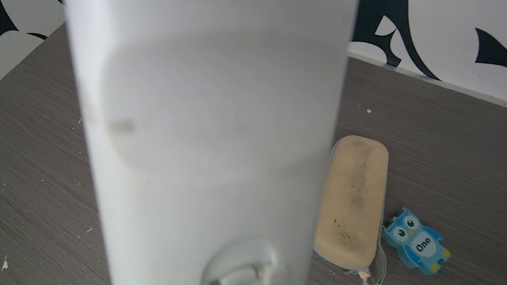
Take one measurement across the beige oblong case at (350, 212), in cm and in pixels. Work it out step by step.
True size: about 17.5 cm
Edge pixels: (340, 266), (366, 138)
Apparent size = sqrt((366 - 340)^2 + (266 - 138)^2) = 131 px
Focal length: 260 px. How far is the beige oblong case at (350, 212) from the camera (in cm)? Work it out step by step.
Depth = focal length * true size / apparent size = 260 * 17.5 / 131 = 34.7 cm
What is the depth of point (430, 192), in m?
0.375
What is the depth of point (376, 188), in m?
0.339
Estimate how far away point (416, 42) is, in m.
0.463
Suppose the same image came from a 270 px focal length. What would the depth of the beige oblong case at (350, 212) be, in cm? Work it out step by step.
Depth = focal length * true size / apparent size = 270 * 17.5 / 131 = 36.1 cm
